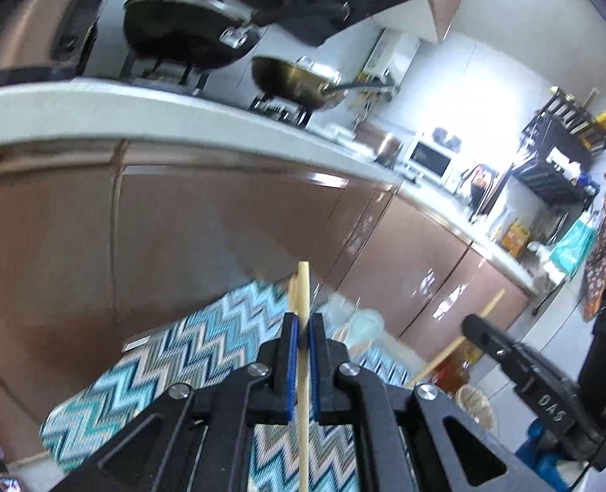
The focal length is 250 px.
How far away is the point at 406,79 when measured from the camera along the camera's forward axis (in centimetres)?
143.1

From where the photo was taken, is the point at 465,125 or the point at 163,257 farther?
the point at 465,125

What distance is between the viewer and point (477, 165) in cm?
116.1

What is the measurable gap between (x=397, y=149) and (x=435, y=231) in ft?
2.21

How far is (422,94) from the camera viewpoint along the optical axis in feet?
4.63

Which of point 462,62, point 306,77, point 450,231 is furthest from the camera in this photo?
point 462,62

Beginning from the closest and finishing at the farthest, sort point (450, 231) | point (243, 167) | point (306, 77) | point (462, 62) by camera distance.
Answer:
point (243, 167)
point (306, 77)
point (450, 231)
point (462, 62)

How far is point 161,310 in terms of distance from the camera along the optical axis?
0.37m

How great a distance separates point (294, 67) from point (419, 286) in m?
1.08

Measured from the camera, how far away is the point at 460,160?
53.12 inches

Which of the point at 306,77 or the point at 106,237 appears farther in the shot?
the point at 306,77

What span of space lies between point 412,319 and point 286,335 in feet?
4.21

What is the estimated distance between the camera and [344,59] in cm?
110.2

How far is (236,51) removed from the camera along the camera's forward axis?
0.38 metres

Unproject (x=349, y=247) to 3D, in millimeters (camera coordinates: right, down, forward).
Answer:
(196, 7, 1066)

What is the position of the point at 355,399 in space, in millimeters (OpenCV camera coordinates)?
(17, 48, 68)

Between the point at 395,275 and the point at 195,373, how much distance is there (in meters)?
1.10

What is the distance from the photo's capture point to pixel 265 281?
602 millimetres

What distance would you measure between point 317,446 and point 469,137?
1.82 meters

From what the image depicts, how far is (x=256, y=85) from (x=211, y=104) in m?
0.54

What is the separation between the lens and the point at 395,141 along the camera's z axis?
1.41 metres

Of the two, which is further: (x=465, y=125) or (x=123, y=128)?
(x=465, y=125)

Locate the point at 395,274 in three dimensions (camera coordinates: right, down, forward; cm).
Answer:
(46.7, 14.4, 121.7)
